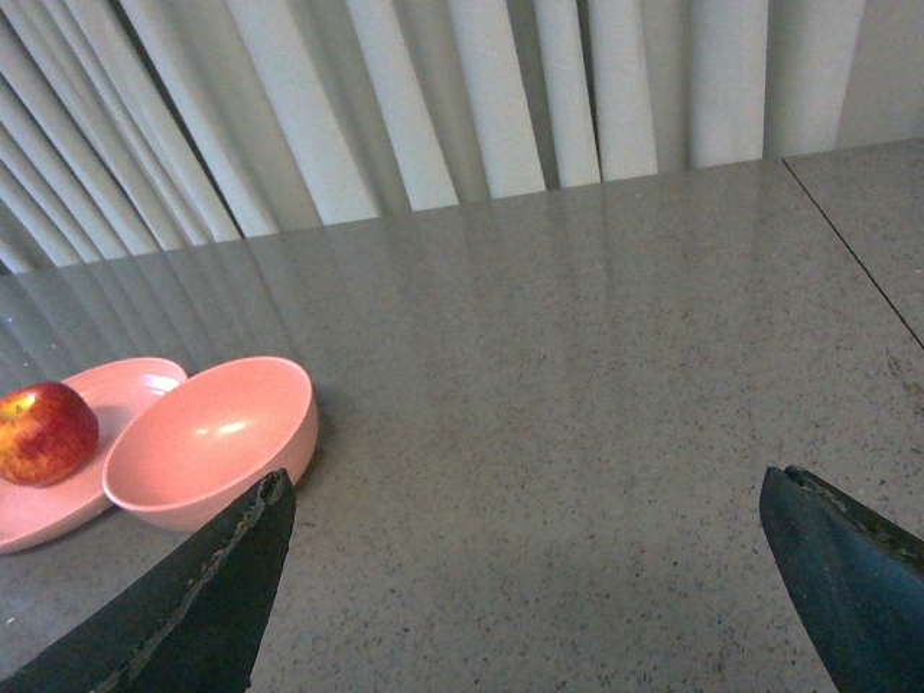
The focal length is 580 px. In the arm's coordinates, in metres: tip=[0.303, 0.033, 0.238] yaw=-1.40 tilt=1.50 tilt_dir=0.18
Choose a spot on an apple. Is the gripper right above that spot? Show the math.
Apple: pixel (49, 429)
Where the gripper would land: below the picture
Gap right in the picture ≈ -0.348 m
Gap up in the picture ≈ 0.243 m
Picture right, in the arm's axes = (cos(yaw), sin(yaw)) = (cos(-1.40), sin(-1.40)) = (0.170, -0.985)
Picture up, in the arm's axes = (-sin(yaw), cos(yaw)) = (0.985, 0.170)
Move = gap right * picture right + gap up * picture up = -0.348 * (0.170, -0.985) + 0.243 * (0.985, 0.170) = (0.180, 0.384) m
Goal = tip + move = (0.303, 0.033) + (0.180, 0.384) = (0.483, 0.417) m
Distance to move = sqrt(0.180^2 + 0.384^2) = 0.424 m
Lined up (within 0.02 m)? 0.424 >= 0.02, so no
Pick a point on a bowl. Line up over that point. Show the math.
Bowl: pixel (238, 422)
Where the gripper would land: below the picture
Gap right in the picture ≈ -0.219 m
Gap up in the picture ≈ 0.256 m
Picture right, in the arm's axes = (cos(yaw), sin(yaw)) = (cos(-1.40), sin(-1.40)) = (0.170, -0.985)
Picture up, in the arm's axes = (-sin(yaw), cos(yaw)) = (0.985, 0.170)
Move = gap right * picture right + gap up * picture up = -0.219 * (0.170, -0.985) + 0.256 * (0.985, 0.170) = (0.215, 0.259) m
Goal = tip + move = (0.303, 0.033) + (0.215, 0.259) = (0.518, 0.292) m
Distance to move = sqrt(0.215^2 + 0.259^2) = 0.337 m
Lined up already (within 0.02 m)? 0.337 >= 0.02, so no
